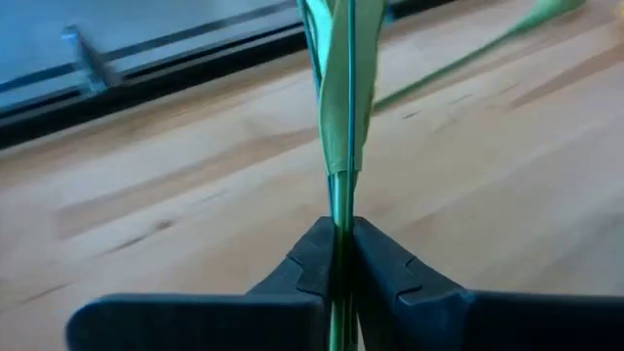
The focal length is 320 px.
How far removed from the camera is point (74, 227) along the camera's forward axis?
8.39 inches

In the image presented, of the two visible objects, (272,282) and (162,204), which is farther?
(162,204)

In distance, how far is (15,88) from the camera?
0.273m

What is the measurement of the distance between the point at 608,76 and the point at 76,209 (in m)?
0.454

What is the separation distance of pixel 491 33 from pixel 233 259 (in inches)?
12.74

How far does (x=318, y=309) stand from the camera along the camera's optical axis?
0.036m

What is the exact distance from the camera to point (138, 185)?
230mm

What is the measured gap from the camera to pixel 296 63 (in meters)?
0.293

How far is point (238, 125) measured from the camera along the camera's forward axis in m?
0.257

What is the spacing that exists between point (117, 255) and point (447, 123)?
0.260 metres

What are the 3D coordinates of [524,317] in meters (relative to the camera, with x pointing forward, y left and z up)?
(0.035, -0.024, -0.016)

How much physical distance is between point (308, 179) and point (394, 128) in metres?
0.084

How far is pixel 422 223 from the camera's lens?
215 mm

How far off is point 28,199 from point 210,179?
12.8 centimetres

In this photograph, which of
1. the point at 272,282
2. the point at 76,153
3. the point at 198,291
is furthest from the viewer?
the point at 76,153

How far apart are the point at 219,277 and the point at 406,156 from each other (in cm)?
15.8

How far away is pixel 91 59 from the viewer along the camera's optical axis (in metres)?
0.251

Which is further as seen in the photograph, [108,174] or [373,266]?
[108,174]

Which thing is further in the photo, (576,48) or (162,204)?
(576,48)

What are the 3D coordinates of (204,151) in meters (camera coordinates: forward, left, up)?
(0.245, 0.083, 0.019)

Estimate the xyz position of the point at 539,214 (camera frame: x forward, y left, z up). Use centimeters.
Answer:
(21.8, -15.9, -2.7)

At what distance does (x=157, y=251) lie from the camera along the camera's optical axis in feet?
0.673

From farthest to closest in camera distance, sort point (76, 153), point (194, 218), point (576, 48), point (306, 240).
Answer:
point (576, 48) → point (76, 153) → point (194, 218) → point (306, 240)
